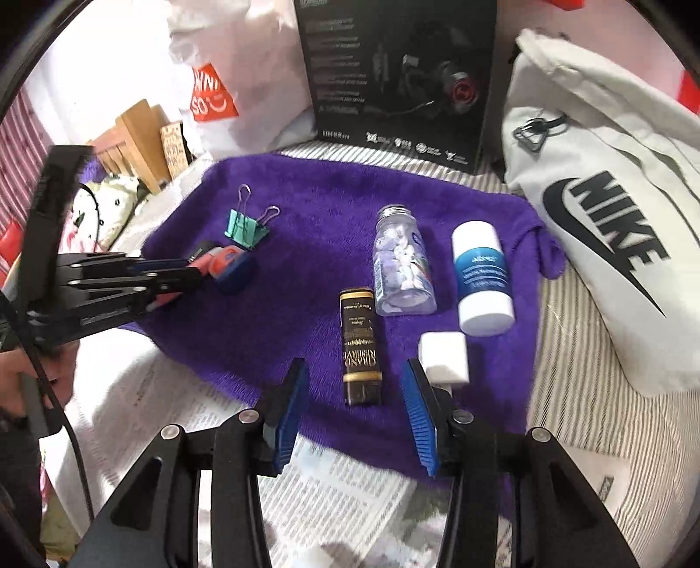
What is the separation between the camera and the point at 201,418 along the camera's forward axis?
0.158 meters

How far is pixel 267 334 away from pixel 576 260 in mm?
260

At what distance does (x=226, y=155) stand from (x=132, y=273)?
0.253 metres

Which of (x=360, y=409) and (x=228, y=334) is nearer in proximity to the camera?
(x=360, y=409)

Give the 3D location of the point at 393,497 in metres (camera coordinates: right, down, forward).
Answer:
(0.023, 0.119, 0.126)

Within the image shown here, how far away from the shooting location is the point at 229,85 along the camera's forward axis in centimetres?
20.1

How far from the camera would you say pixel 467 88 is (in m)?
0.183

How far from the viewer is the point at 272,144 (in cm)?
31.3

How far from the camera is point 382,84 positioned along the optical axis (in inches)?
8.61

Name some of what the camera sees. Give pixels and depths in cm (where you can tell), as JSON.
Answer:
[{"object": "white plug adapter", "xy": [444, 356], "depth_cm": 13.7}, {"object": "grey Nike bag", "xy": [613, 210]}]

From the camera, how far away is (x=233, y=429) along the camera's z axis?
0.068 m

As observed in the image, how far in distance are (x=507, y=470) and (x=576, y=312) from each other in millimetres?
183

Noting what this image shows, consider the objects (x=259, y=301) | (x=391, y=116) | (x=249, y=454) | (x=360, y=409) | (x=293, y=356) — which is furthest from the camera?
(x=391, y=116)

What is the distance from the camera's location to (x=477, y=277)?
6.07 inches

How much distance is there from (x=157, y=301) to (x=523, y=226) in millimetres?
281

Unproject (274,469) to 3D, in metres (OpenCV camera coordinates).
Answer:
(-0.023, 0.049, 0.063)

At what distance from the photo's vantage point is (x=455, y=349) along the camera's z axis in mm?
138
